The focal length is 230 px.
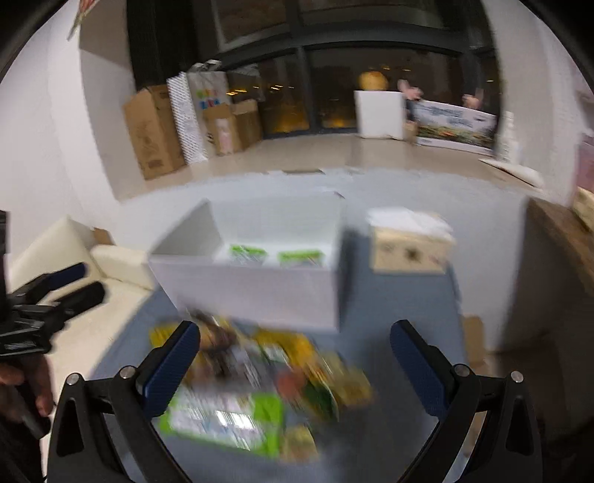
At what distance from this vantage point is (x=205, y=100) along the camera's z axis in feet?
2.404

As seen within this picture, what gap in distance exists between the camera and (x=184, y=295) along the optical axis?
0.329 m

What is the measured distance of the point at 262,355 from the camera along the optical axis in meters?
0.265

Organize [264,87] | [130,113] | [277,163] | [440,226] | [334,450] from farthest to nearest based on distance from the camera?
1. [264,87]
2. [130,113]
3. [277,163]
4. [440,226]
5. [334,450]

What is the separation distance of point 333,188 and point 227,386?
425 mm

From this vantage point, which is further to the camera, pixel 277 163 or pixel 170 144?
pixel 170 144

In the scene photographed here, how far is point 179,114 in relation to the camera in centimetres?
69.3

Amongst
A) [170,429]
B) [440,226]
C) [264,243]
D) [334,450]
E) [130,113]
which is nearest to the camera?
[334,450]

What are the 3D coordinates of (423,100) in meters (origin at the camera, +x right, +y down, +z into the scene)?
(0.404, -0.487, 0.499)

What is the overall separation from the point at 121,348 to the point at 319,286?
371 millimetres

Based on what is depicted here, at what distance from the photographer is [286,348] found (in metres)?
0.263

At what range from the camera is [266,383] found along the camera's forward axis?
0.814ft

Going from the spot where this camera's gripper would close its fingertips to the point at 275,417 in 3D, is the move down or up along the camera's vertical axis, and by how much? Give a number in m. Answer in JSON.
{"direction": "down", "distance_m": 0.141}

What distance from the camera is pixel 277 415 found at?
0.208 m

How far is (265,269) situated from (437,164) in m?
0.478

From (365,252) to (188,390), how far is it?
0.380m

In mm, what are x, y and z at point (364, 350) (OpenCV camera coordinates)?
(92, 120, 265)

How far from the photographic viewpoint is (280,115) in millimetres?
906

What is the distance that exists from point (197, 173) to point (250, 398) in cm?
66.8

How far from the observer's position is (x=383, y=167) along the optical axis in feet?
1.422

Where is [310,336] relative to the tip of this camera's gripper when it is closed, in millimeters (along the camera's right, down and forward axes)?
(22, 71, 167)

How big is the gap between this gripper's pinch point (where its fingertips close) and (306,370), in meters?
0.133

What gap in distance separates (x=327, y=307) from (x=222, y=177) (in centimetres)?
44.8

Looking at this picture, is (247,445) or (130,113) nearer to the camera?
(247,445)

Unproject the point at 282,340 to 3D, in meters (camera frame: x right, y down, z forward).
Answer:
(-0.013, 0.105, 0.273)

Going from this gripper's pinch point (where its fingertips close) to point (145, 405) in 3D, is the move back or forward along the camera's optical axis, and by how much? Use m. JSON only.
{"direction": "back", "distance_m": 0.077}

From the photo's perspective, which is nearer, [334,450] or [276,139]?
[334,450]
